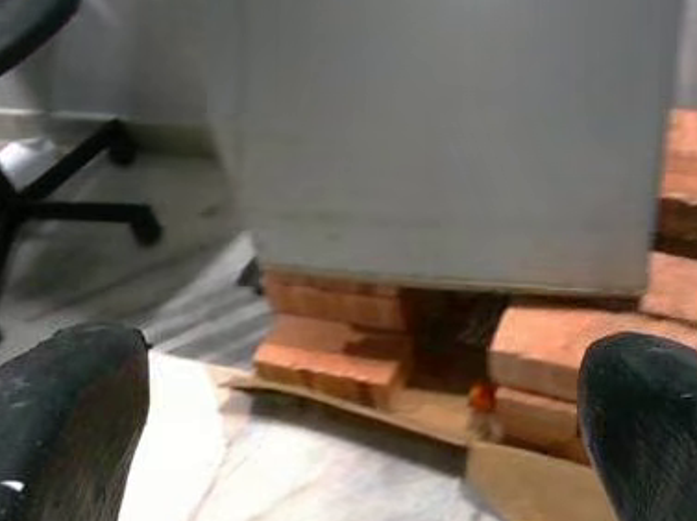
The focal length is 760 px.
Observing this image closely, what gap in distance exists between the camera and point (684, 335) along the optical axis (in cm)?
78.5

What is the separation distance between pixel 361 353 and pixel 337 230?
20.5cm

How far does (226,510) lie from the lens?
934mm

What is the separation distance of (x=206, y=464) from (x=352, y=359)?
0.805ft

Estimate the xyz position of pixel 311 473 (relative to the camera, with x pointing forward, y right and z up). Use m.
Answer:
(0.948, -0.048, -0.276)

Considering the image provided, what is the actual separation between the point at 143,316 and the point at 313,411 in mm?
381

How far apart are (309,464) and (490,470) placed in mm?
241

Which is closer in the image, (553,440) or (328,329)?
(553,440)

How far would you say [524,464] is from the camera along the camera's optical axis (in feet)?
2.737

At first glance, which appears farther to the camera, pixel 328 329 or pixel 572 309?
pixel 328 329

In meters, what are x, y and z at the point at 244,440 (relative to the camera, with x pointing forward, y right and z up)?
(1.009, -0.142, -0.248)

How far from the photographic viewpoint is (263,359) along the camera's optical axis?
40.37 inches

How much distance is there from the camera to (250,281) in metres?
1.243

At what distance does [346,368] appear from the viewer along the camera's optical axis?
3.217 feet

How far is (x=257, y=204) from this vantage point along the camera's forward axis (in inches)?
34.99

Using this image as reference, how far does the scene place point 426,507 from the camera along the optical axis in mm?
886

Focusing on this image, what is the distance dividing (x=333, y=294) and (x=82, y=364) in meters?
0.931

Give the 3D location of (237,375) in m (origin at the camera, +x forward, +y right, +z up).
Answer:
(1.084, -0.163, -0.170)

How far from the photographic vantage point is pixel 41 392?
2.83 inches
